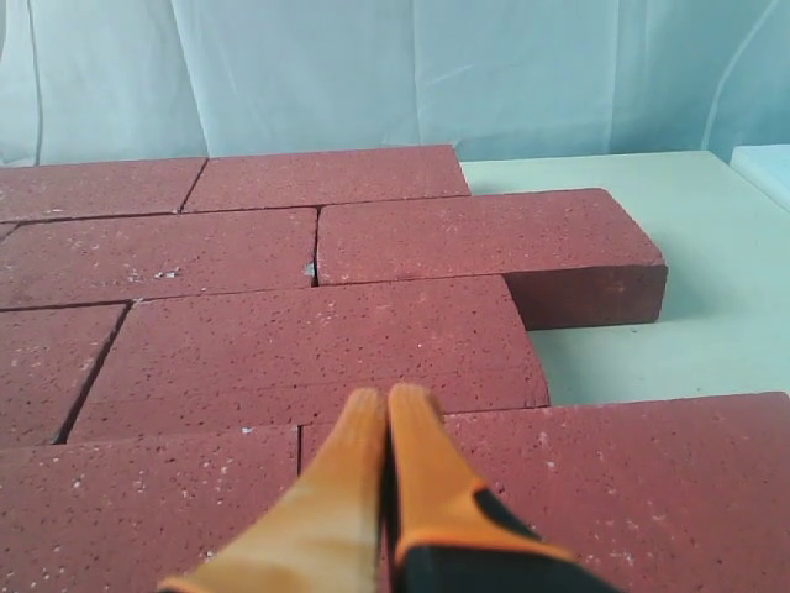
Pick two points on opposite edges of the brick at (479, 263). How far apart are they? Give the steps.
Real span ≈ 23.1 cm
Edges: (318, 273), (659, 253)
Span in the image = √((659 - 318)² + (273 - 253)²) = 342 px
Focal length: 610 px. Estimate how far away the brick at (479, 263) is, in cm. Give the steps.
Depth = focal length · real span / span in the image = 610 · 23.1 / 342 = 41.2 cm
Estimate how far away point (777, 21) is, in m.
0.662
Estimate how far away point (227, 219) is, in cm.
48.0
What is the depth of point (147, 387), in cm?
32.1
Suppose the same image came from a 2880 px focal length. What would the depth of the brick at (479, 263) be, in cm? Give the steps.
Depth = focal length · real span / span in the image = 2880 · 23.1 / 342 = 194.5 cm
